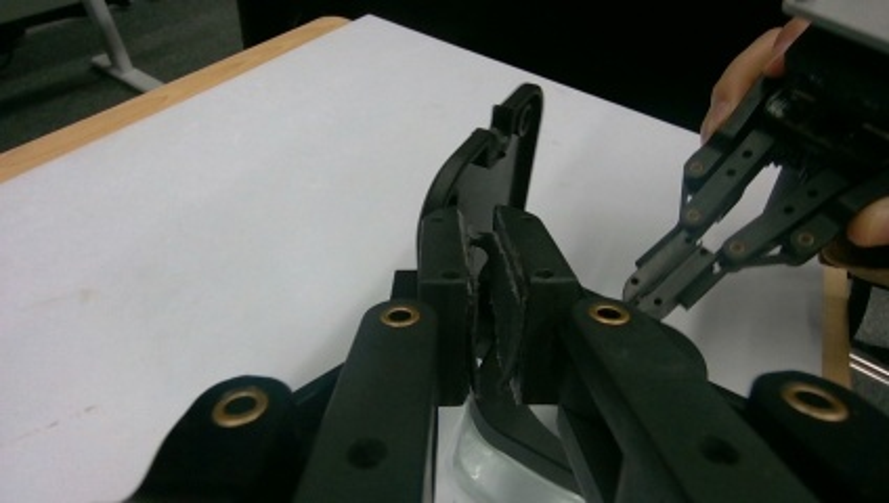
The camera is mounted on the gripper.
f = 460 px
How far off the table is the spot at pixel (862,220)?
12.7 cm

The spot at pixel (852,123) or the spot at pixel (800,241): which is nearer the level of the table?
the spot at pixel (800,241)

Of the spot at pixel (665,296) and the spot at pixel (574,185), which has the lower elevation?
the spot at pixel (574,185)

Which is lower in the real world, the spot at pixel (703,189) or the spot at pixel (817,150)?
the spot at pixel (703,189)

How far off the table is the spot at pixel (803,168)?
12.9 cm

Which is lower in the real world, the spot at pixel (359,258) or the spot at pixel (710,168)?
the spot at pixel (359,258)

